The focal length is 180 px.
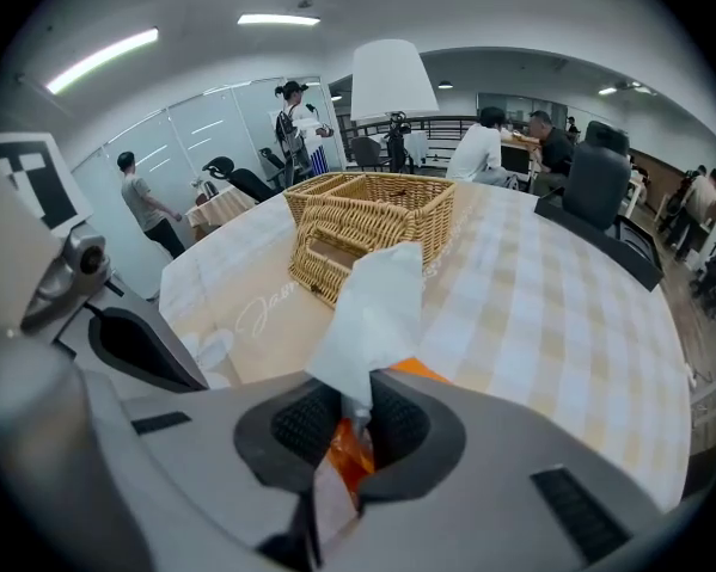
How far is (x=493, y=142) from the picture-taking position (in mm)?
1080

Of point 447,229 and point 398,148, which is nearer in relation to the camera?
point 447,229

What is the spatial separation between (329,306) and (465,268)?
7.23 inches

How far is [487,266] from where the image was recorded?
0.696 feet

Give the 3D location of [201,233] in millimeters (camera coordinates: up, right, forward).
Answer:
(751, -2298, 2084)

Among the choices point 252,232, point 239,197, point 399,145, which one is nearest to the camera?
point 399,145

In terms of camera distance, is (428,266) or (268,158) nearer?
(428,266)

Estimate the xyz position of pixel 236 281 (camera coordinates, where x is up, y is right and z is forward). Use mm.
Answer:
(7, -223, 293)

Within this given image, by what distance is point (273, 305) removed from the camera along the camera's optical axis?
9.25 inches

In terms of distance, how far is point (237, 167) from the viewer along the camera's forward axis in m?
2.380

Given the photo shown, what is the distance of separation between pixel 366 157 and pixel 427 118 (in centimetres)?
165.5

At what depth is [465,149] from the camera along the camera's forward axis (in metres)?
1.245

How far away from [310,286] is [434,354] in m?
0.167

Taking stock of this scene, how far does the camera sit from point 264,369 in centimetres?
17.1

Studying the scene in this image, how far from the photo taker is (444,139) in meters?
2.461

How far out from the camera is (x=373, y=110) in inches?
11.22

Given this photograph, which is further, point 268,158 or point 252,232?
point 268,158

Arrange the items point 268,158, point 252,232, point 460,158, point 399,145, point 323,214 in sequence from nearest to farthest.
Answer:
point 323,214, point 399,145, point 252,232, point 460,158, point 268,158

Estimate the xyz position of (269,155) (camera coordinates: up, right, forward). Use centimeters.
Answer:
(218.8, -149.6, 243.8)

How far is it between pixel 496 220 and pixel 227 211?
8.448 feet

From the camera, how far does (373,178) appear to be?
299 mm

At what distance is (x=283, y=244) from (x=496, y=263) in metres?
0.375

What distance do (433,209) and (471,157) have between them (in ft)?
5.848
